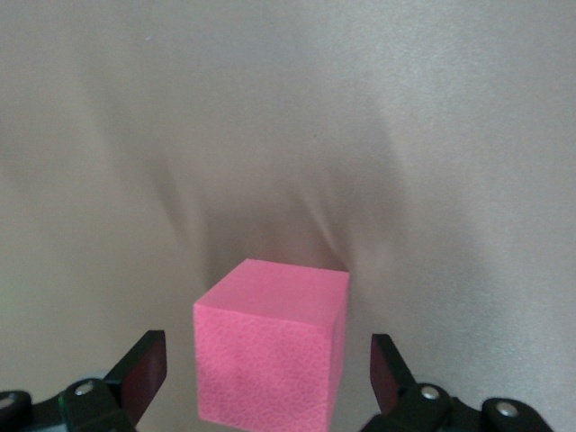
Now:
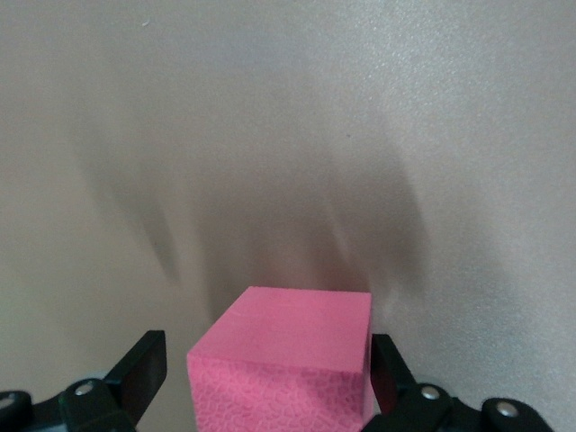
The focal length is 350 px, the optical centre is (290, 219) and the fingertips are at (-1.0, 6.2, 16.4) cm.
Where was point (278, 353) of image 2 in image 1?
[267, 308]
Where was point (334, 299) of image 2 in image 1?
[317, 274]
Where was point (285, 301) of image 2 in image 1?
[276, 272]
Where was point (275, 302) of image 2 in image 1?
[268, 272]
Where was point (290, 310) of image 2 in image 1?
[278, 280]
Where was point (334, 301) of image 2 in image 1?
[317, 276]
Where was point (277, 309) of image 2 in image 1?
[268, 278]
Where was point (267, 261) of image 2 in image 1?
[262, 239]
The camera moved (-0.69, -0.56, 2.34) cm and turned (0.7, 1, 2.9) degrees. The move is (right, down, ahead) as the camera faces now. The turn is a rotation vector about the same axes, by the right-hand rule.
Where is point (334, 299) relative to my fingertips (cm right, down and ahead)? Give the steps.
Same point in image 1: (317, 274)
Lens distortion: small
With the camera's turn undone = (317, 274) rotated by (-0.7, -1, -2.9) degrees = (314, 277)
Shift in y = 277 - 299 = -22 px
Pixels from centre = 277 - 219 = 58 px
Depth = (focal length · move down - pixels from centre · move ahead) / shift = (350 · (-0.56) - 58 · 2.34) / (-22) = (-196 - 135.72) / (-22) = -331.72 / (-22) = 15.1 cm
Right of the camera = (x - centre x) · depth / focal length = (334 - 290) · 15.1 / 350 = 1.9 cm
Down from the camera = (y - centre y) · depth / focal length = (299 - 219) · 15.1 / 350 = 3.5 cm
From the fingertips = (right, down, depth) - fingertips = (1.9, 3.5, 15.1) - (-1.0, 6.2, 16.4) = (2.9, -2.7, -1.3) cm
Between the fingers? no
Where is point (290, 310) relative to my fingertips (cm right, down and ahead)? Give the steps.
Same point in image 1: (278, 280)
Lens distortion: small
With the camera's turn undone = (278, 280) rotated by (-0.7, -1, -2.9) degrees = (275, 285)
Shift in y = 285 - 310 = -25 px
Pixels from centre = 285 - 219 = 66 px
Depth = (focal length · move down - pixels from centre · move ahead) / shift = (350 · (-0.56) - 66 · 2.34) / (-25) = (-196 - 154.44) / (-25) = -350.44 / (-25) = 14.0 cm
Right of the camera = (x - centre x) · depth / focal length = (290 - 290) · 14.0 / 350 = 0.0 cm
Down from the camera = (y - centre y) · depth / focal length = (310 - 219) · 14.0 / 350 = 3.6 cm
From the fingertips = (right, down, depth) - fingertips = (0.0, 3.6, 14.0) - (-1.0, 6.2, 16.4) = (1.0, -2.6, -2.4) cm
Between the fingers? no
